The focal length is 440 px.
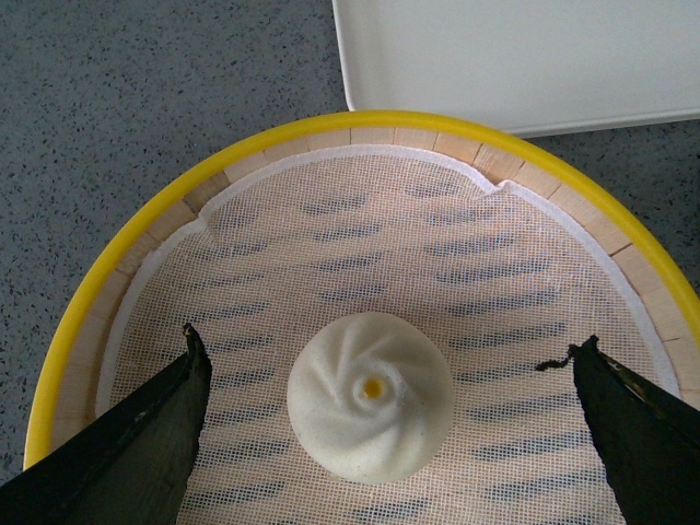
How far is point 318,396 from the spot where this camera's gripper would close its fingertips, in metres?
0.044

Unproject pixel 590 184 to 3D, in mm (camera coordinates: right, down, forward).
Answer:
(86, -30, 154)

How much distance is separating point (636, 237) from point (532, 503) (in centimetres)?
9.9

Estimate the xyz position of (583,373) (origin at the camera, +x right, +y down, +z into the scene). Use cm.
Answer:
(5.2, 2.3, 9.7)

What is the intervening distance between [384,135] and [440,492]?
0.132 meters

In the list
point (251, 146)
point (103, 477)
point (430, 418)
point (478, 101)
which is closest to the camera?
point (103, 477)

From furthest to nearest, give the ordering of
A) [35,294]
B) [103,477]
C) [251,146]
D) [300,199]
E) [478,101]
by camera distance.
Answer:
1. [478,101]
2. [35,294]
3. [300,199]
4. [251,146]
5. [103,477]

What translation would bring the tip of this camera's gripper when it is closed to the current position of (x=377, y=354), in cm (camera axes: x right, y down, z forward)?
(0.0, 0.6, 3.5)

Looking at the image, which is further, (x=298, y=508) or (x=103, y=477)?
(x=298, y=508)

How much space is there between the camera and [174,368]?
87 mm

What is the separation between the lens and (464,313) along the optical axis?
174 millimetres

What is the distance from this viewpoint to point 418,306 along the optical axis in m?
0.175

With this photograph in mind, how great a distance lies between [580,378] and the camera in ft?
0.321

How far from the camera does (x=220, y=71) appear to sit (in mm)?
252

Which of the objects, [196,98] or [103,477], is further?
[196,98]

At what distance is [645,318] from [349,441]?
11.4 centimetres

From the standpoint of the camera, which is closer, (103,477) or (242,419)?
(103,477)

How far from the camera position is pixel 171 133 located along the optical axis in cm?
23.9

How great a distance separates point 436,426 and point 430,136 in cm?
10.4

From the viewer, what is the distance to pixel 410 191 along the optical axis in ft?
0.609

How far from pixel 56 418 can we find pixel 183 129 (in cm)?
16.3

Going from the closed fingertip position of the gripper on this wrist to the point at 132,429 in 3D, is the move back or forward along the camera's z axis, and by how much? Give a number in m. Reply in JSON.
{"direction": "back", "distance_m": 0.032}

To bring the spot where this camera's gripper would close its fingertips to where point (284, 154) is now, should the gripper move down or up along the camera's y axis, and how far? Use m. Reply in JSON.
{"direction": "up", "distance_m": 0.065}

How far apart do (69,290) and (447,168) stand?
0.186 m

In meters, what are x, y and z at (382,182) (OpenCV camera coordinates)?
(0.014, -0.037, 0.185)

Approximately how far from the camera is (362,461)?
0.132 metres

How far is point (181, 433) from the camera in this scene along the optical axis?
0.084m
